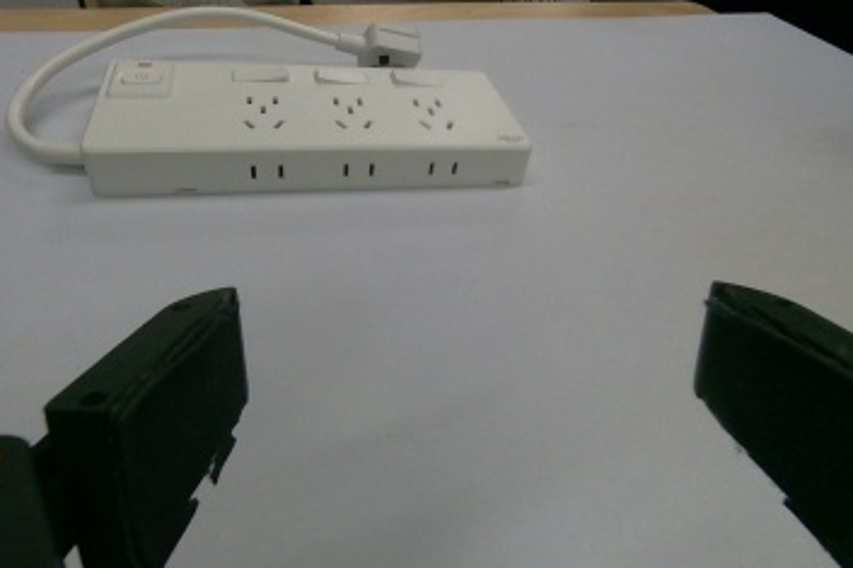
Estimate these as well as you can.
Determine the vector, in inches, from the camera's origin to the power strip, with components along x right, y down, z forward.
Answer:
-3.9, -2.8, 9.6
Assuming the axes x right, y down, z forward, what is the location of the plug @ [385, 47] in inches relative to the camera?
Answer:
-0.7, -5.6, 12.7
